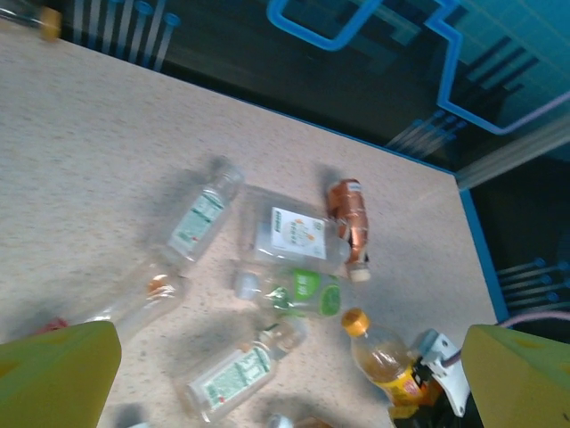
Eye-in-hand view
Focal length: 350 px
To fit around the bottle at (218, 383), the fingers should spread 5.5 cm.
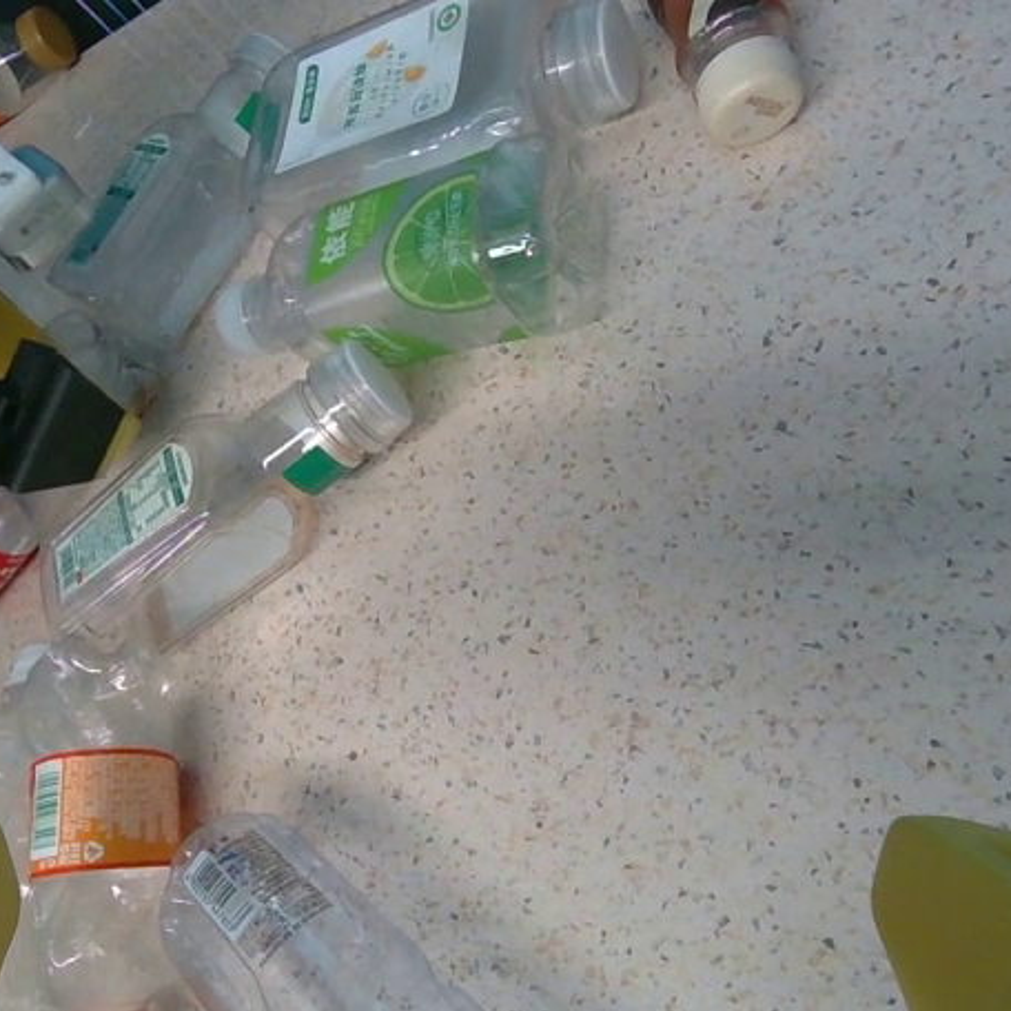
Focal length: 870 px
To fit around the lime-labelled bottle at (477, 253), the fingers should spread 6.2 cm.
